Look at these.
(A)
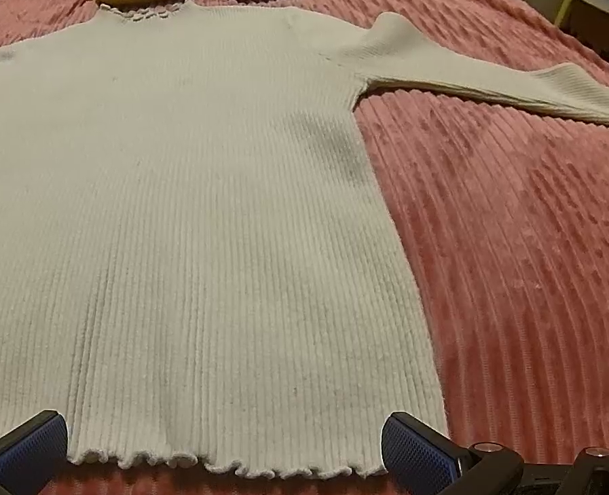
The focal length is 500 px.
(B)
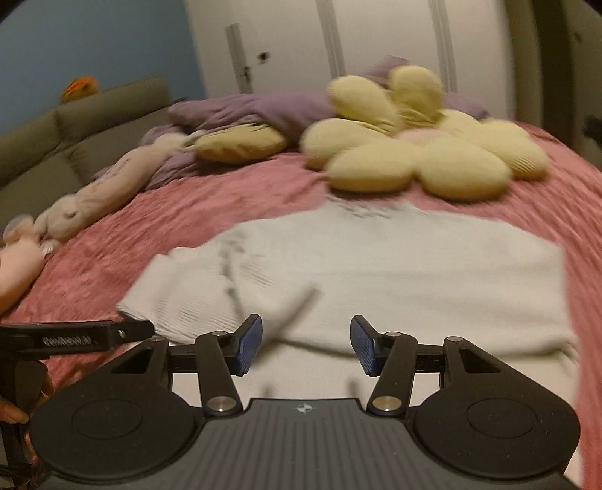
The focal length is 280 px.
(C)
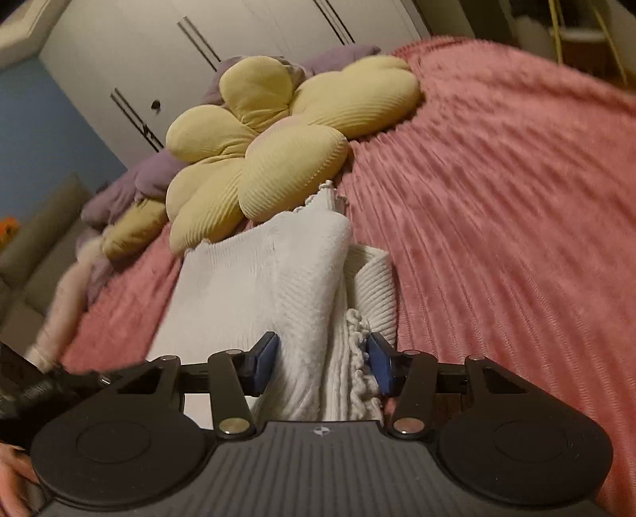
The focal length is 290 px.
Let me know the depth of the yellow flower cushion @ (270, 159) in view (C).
About 12.8 inches from the camera.
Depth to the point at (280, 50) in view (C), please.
I'd estimate 58.9 inches.
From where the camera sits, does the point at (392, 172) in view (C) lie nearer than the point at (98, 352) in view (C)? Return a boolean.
true
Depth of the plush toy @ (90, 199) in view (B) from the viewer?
24.7 inches.
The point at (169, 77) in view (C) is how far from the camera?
I'd estimate 61.7 inches.
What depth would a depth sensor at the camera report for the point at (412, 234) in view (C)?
7.5 inches, roughly.
